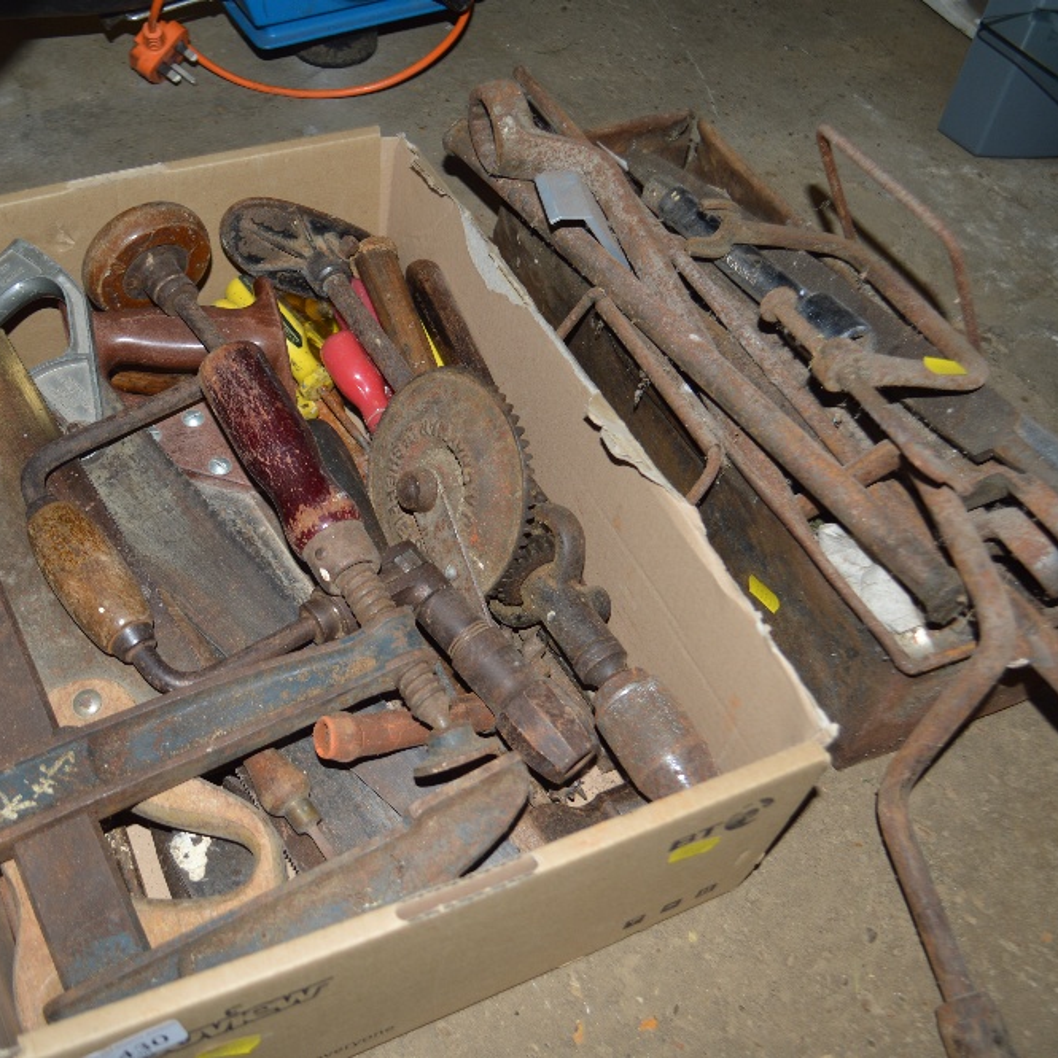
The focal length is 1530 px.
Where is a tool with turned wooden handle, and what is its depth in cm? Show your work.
Position in the image: (325, 527)
Edges: (217, 352), (465, 762)
Size in the image = √((465 - 217)² + (762 - 352)²) = 479 px
True size ≈ 25.5 cm
Distance from the camera = focal length × true size / size in the image = 1530 × 25.5 / 479 = 81.5 cm
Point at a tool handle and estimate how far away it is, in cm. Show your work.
Position in the image: (274, 443)
Edges: (218, 350), (323, 529)
Size in the image = √((323 - 218)² + (529 - 350)²) = 208 px
True size ≈ 11.1 cm
Distance from the camera = focal length × true size / size in the image = 1530 × 11.1 / 208 = 81.6 cm
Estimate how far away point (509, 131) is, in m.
0.961
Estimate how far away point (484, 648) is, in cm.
79.1
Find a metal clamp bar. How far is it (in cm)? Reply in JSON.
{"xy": [190, 734], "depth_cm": 74.3}
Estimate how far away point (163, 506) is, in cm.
88.9
